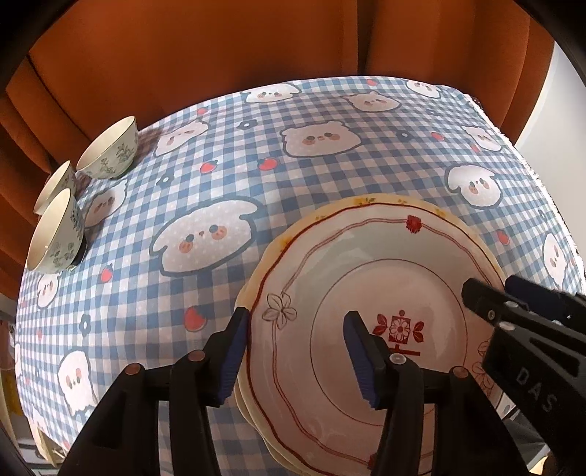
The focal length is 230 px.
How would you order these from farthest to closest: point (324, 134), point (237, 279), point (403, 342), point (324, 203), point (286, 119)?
point (286, 119), point (324, 134), point (324, 203), point (237, 279), point (403, 342)

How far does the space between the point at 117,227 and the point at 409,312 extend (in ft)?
1.075

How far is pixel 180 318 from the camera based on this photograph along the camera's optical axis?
0.559ft

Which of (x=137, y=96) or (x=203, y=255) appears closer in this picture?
(x=203, y=255)

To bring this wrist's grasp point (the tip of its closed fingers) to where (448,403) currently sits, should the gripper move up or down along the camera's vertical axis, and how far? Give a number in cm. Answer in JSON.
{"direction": "down", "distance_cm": 1.6}

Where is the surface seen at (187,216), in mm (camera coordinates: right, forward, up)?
(-115, 219, 42)

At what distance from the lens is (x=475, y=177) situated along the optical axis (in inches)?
8.76

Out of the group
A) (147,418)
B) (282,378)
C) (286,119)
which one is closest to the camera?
(147,418)

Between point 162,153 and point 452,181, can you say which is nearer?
point 452,181

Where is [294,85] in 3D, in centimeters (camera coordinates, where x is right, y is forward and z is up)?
(-0.1, 33.8, 32.3)

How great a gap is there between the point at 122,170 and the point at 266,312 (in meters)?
0.336

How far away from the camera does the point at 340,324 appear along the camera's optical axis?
131 mm

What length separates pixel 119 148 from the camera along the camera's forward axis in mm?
222

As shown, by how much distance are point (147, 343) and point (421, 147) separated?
394 mm

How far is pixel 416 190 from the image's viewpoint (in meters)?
0.214

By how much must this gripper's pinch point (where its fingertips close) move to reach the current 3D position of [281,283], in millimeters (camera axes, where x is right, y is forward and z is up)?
(-7, -8, 20)

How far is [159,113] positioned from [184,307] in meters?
0.417

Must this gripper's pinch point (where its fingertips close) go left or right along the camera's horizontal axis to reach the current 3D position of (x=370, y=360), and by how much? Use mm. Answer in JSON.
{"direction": "right", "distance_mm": 29}

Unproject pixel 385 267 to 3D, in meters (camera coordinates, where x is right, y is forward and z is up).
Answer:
(0.060, 0.142, -0.008)

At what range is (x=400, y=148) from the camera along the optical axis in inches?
9.75

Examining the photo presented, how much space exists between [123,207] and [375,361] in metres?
0.330

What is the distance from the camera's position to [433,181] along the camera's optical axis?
219mm

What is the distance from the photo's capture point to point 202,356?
7.5 centimetres

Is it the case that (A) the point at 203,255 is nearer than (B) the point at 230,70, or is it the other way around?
(A) the point at 203,255

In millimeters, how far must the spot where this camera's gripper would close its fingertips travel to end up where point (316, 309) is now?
13

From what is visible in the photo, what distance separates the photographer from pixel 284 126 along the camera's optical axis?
28.1 cm

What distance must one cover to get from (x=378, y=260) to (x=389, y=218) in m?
0.029
